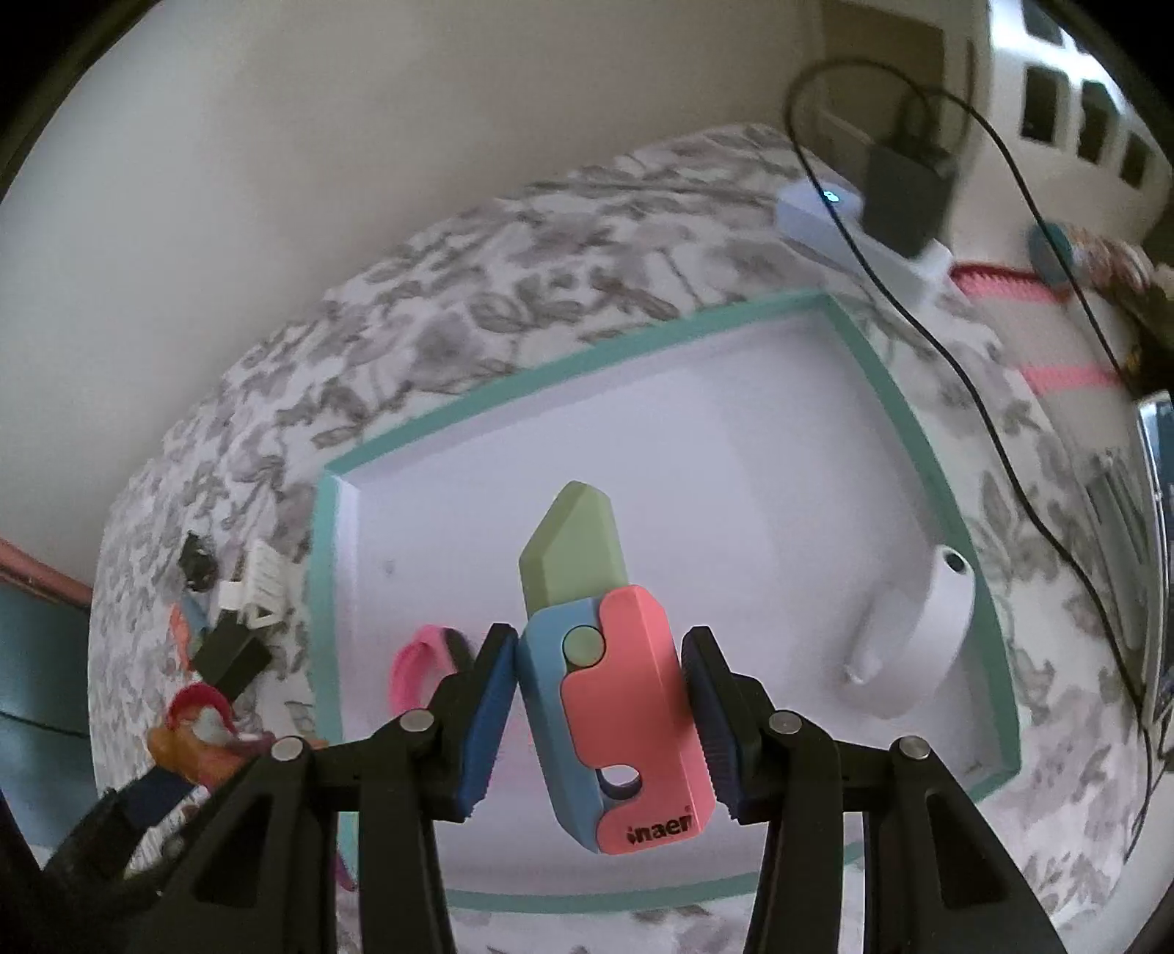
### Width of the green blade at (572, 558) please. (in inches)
Approx. 1.1 inches

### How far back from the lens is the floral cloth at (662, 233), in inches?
Approx. 10.3 inches

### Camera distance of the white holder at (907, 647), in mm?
Approx. 110 millimeters

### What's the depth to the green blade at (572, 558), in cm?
Approx. 11.9 centimeters

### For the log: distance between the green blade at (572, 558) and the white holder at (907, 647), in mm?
Approx. 105 millimeters

